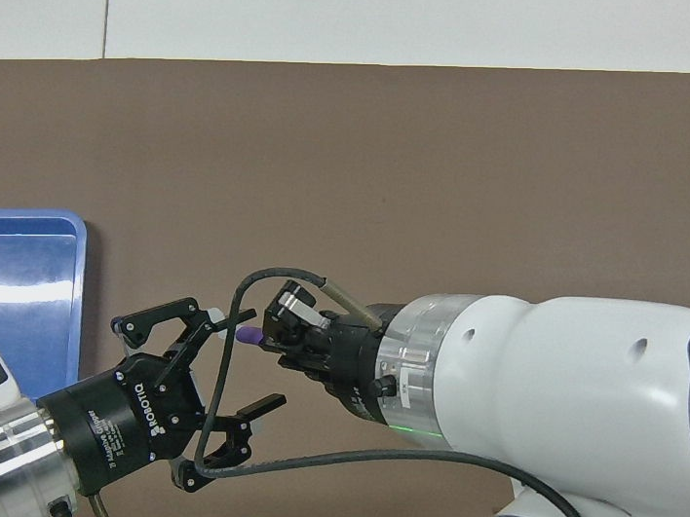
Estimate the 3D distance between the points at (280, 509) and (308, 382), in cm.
16.5
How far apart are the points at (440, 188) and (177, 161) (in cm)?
36.2
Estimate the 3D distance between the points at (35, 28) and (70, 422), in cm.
74.3
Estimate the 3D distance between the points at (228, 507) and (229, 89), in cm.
56.6
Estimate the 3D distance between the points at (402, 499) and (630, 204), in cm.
50.3
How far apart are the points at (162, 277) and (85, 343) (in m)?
0.128
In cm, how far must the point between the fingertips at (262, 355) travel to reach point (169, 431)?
10.1
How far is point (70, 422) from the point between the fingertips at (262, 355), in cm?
16.5
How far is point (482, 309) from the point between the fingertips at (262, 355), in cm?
28.0
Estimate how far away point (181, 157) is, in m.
0.917
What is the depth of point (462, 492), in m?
0.852
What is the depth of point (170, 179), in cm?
90.7
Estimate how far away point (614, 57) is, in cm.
94.1
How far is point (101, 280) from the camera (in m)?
0.883
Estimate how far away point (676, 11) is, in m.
0.950
